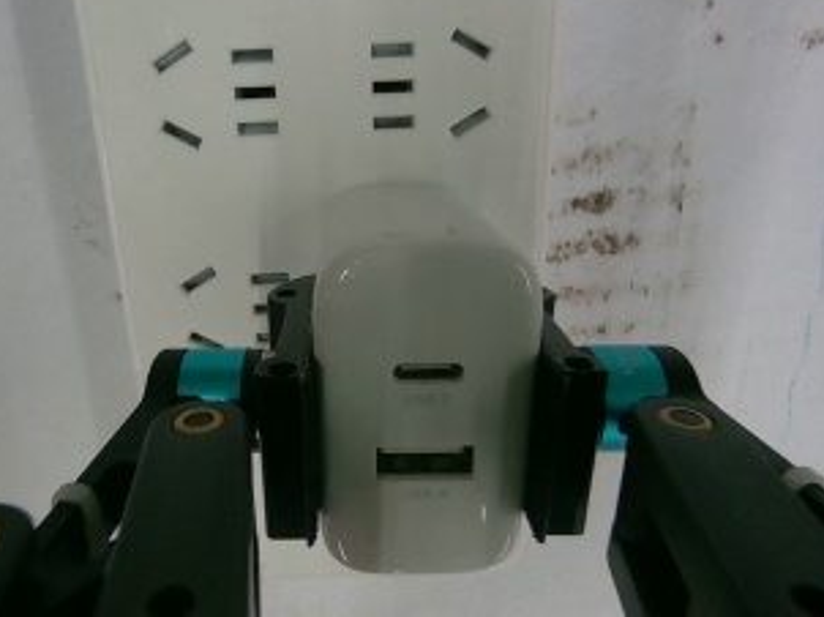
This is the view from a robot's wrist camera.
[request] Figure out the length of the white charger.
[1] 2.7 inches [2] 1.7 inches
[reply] 1
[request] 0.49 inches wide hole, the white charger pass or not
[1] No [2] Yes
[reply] 1
